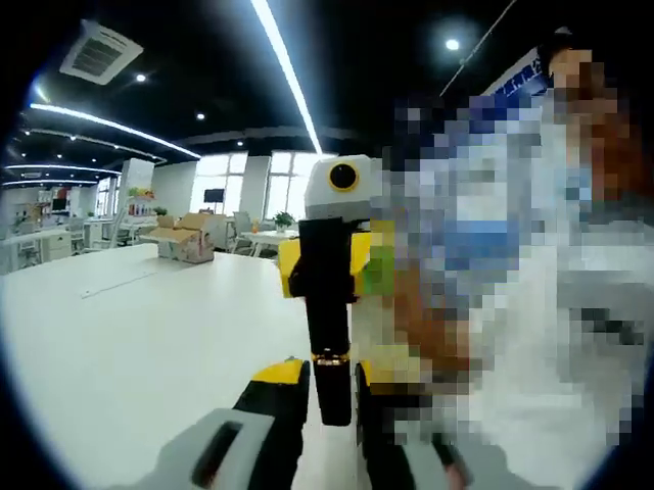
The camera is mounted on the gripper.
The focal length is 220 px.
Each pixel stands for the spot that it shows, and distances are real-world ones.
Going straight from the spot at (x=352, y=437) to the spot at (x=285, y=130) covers 469 centimeters.
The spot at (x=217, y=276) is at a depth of 59 centimeters.
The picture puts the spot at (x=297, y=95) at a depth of 218 centimeters.
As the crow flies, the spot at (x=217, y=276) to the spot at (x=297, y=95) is 267 centimeters.
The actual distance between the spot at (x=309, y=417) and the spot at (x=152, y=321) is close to 31 centimeters.
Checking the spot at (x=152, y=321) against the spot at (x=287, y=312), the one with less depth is the spot at (x=152, y=321).
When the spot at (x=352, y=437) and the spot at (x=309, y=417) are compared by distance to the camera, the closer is the spot at (x=352, y=437).
